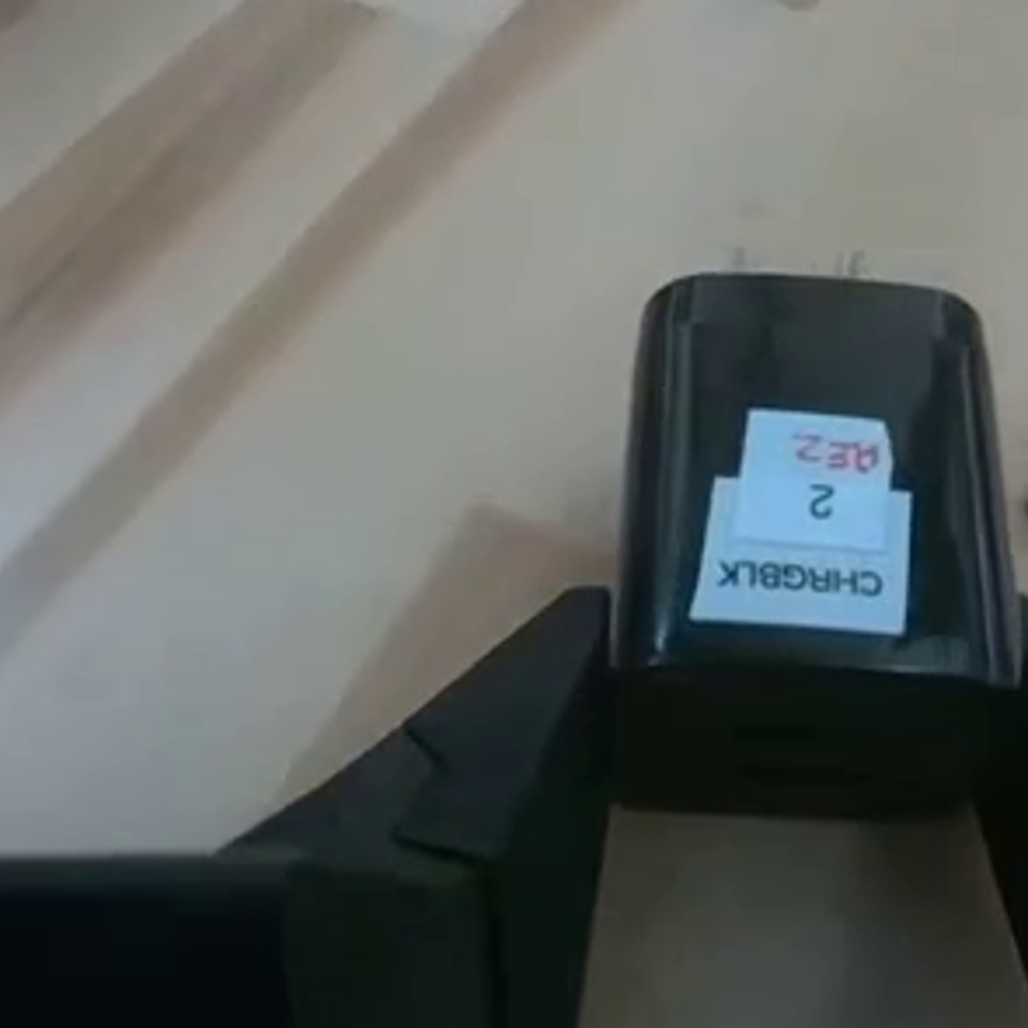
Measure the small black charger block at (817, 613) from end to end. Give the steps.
Physical size: about 4.7 cm
Opposite edges: (811, 812), (829, 279)
Size in the image = sqrt((829 - 811)^2 + (812 - 279)^2) = 533 px
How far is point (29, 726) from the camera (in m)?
0.113
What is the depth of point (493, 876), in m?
0.062
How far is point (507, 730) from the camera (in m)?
0.075
